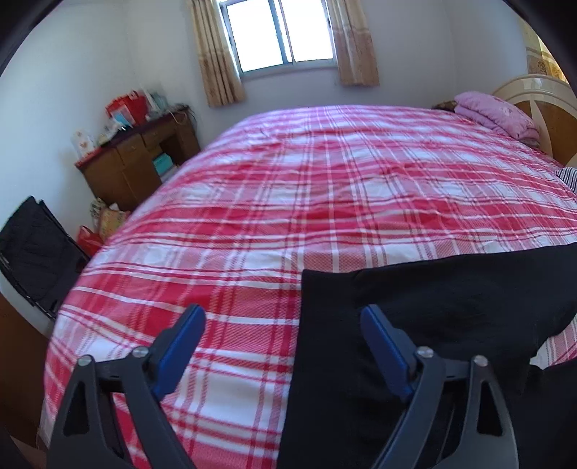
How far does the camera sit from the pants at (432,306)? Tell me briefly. I'd estimate 174mm.
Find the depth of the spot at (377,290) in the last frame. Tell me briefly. That's 204mm.
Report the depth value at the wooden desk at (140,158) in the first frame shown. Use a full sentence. The wooden desk at (140,158) in the first frame shown sits about 1347mm away.
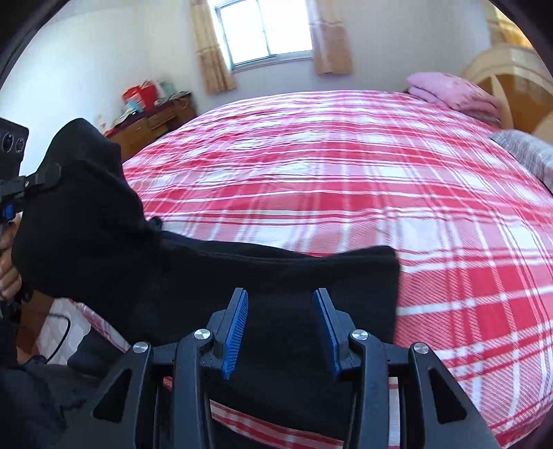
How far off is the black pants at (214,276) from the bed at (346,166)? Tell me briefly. I get 278mm.
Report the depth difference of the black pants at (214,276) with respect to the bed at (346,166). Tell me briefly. That's about -139mm.
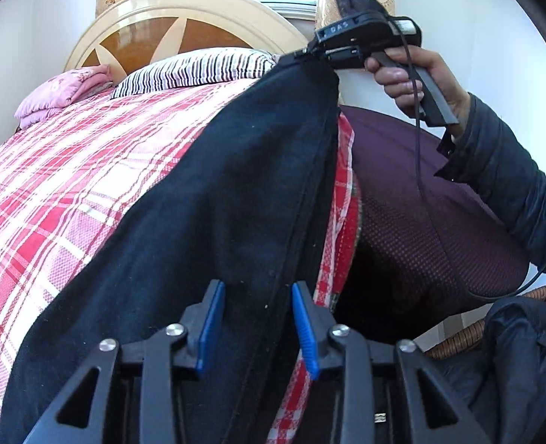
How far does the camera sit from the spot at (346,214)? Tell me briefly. 198mm.
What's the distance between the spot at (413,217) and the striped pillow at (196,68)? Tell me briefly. My estimate is 711mm.
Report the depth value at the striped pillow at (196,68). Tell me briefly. Depth: 573mm.
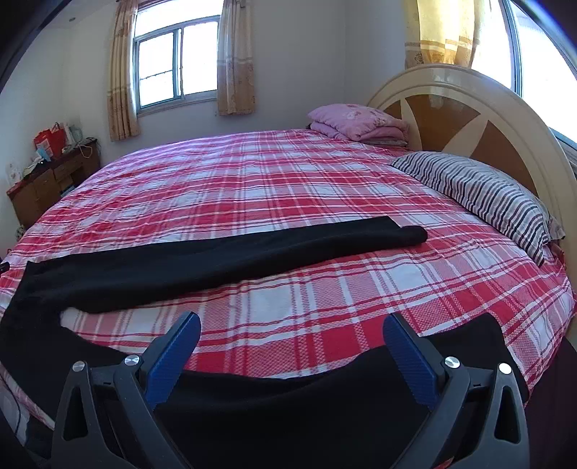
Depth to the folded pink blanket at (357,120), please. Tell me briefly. Approximately 970mm.
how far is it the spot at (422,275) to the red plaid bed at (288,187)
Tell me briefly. Roughly 375mm.
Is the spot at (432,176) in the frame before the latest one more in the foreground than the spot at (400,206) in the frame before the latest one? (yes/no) No
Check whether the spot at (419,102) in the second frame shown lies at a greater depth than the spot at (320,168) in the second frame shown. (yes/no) Yes
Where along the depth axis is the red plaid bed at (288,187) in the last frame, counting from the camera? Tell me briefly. 524mm, roughly.
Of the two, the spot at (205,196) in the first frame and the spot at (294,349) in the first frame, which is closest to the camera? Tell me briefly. The spot at (294,349) in the first frame is nearer.
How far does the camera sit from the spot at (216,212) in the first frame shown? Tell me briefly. Somewhere near 352mm.
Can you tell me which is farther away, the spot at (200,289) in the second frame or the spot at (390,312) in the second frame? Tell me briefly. The spot at (200,289) in the second frame, I'd say.
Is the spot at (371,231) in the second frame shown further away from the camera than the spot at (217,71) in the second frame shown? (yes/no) No
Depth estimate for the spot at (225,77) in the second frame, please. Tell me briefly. Maybe 1840mm.
